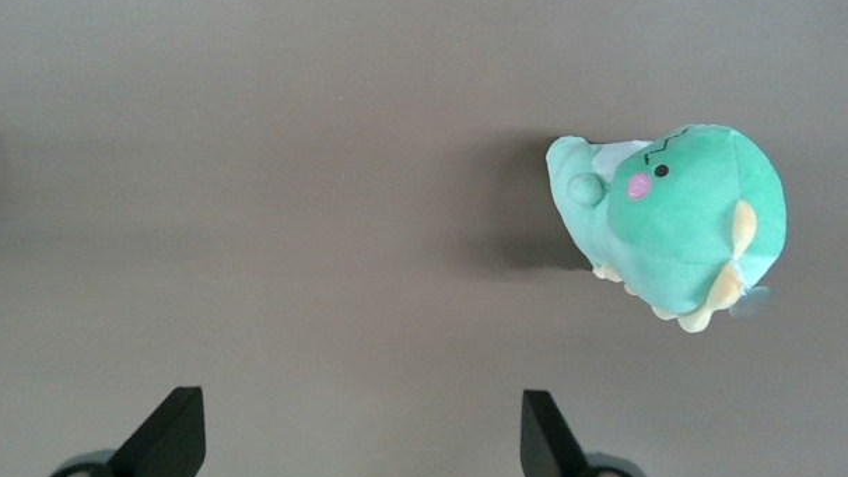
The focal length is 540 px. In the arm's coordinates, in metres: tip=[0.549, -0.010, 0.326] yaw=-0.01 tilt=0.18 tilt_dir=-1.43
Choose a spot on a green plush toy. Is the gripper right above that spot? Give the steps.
Green plush toy: pixel (675, 217)
Going straight down, the gripper lands at: (376, 168)
Error right in the picture ≈ 0.181 m
Error up in the picture ≈ 0.003 m
Picture right, in the arm's axes = (cos(yaw), sin(yaw)) = (cos(-0.01), sin(-0.01)) = (1.000, -0.010)
Picture up, in the arm's axes = (-sin(yaw), cos(yaw)) = (0.010, 1.000)
Move = error right · picture right + error up · picture up = 0.181 · (1.000, -0.010) + 0.003 · (0.010, 1.000) = (0.181, 0.001) m
Target = tip + move = (0.549, -0.010) + (0.181, 0.001) = (0.730, -0.009) m
Distance to move = √(0.181² + 0.001²) = 0.181 m
Lined up (within 0.02 m)? 0.181 ≥ 0.02, so no
